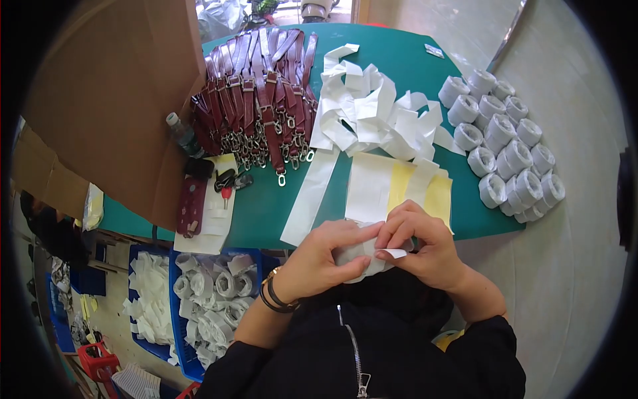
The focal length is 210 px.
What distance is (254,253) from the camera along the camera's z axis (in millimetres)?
756

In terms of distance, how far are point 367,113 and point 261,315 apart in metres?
0.535

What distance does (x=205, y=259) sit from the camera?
0.772m

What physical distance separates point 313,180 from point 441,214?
0.344 m

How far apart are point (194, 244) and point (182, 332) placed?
62.2 centimetres

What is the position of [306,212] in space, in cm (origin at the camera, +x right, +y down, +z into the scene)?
(-3.9, 3.0, 48.3)

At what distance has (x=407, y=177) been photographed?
0.500m

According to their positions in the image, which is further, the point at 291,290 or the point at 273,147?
the point at 273,147

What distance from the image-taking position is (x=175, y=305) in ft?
2.101

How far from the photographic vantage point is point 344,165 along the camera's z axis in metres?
0.519

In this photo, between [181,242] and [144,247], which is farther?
[144,247]

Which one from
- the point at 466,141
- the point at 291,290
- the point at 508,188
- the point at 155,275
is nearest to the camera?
the point at 291,290

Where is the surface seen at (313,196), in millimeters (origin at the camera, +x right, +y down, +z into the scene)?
(-23, -8, 495)

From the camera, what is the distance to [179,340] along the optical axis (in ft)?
1.935

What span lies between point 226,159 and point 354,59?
659 mm

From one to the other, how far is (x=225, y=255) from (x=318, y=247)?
0.725m

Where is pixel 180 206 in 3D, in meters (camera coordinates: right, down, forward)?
(-0.396, 0.018, 0.469)

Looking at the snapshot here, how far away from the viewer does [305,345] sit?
1.317 ft

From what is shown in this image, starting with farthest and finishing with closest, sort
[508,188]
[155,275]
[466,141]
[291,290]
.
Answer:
[155,275], [466,141], [508,188], [291,290]

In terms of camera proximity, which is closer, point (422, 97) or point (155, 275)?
point (422, 97)

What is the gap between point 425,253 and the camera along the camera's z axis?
0.656ft

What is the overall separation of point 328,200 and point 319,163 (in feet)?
0.343

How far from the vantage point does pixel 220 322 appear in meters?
0.594
